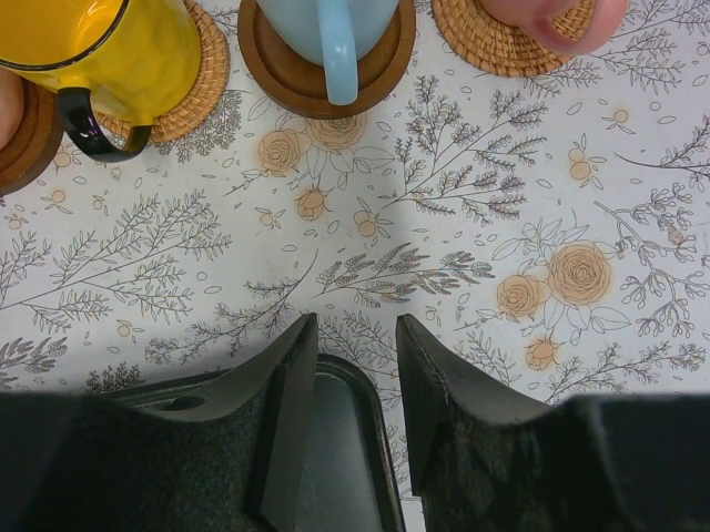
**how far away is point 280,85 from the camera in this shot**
roughly 26.3 centimeters

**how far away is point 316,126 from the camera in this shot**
roughly 27.4 centimeters

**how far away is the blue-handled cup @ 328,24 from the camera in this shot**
roughly 17.0 centimeters

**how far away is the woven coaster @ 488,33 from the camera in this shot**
roughly 26.5 centimeters

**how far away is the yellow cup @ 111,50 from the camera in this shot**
roughly 18.9 centimeters

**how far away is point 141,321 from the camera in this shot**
roughly 27.7 centimeters

